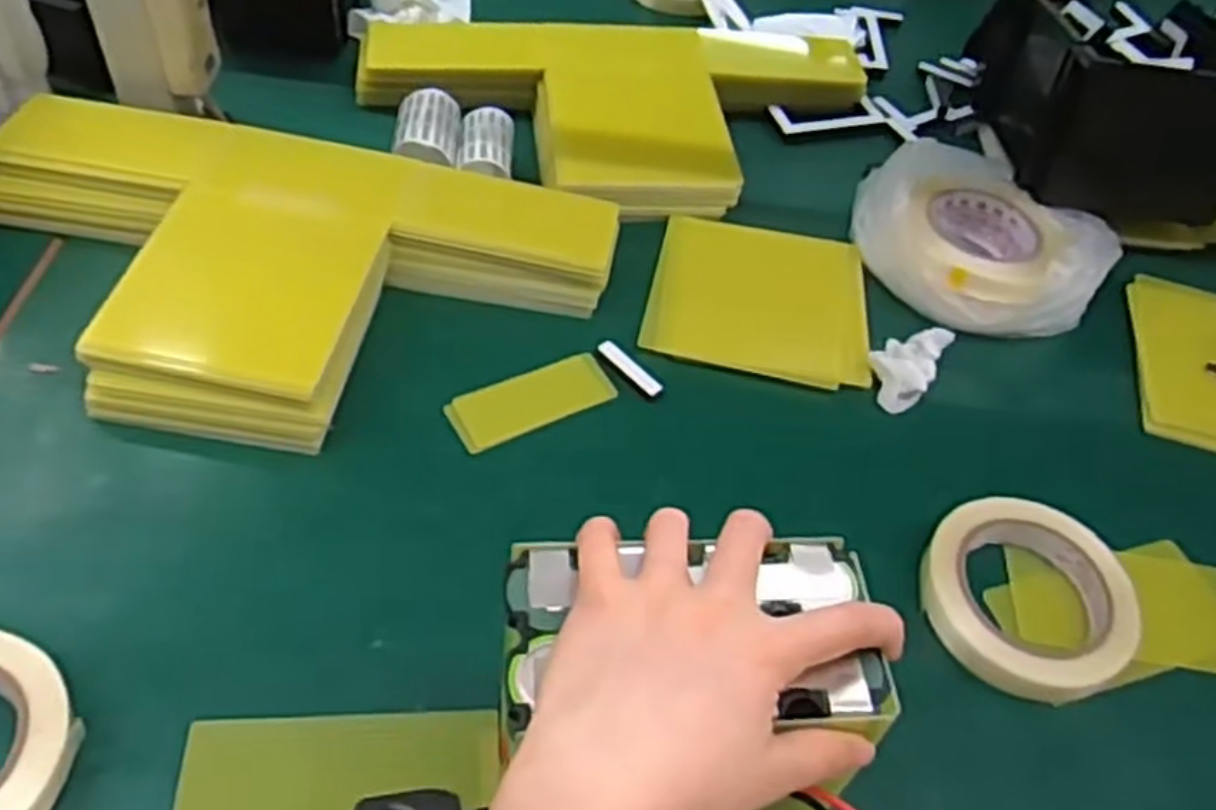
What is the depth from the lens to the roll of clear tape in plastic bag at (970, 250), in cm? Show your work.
Edges: (862, 179), (1084, 312)
Physical size across the view: about 19.0 cm
Apparent size = sqrt((1084 - 862)^2 + (312 - 179)^2) = 259 px
Focal length: about 980 px
Distance from the camera = focal length * physical size / apparent size = 980 * 19.0 / 259 = 71.9 cm
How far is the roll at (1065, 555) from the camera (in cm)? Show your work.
Edges: (921, 603), (1139, 603)
Physical size across the view: about 12.0 cm
Apparent size = 1139 - 921 = 218 px
Distance from the camera = focal length * physical size / apparent size = 980 * 12.0 / 218 = 53.9 cm
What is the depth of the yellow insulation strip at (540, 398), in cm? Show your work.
Edges: (454, 431), (604, 371)
Physical size across the view: about 10.2 cm
Apparent size = sqrt((604 - 454)^2 + (431 - 371)^2) = 162 px
Distance from the camera = focal length * physical size / apparent size = 980 * 10.2 / 162 = 61.7 cm
